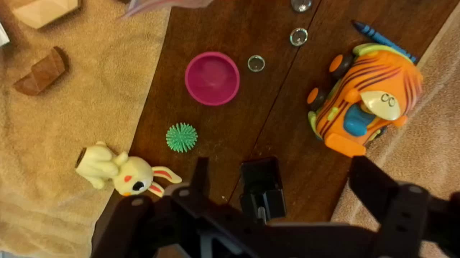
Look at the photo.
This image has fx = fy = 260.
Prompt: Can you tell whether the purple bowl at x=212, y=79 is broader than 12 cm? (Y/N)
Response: N

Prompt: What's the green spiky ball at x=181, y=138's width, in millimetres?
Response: 41

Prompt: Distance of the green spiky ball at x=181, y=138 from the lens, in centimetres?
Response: 33.3

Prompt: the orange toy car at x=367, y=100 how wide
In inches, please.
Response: 3.1

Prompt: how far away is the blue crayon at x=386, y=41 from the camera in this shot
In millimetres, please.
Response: 283

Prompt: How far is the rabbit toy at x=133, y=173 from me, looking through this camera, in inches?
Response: 13.7

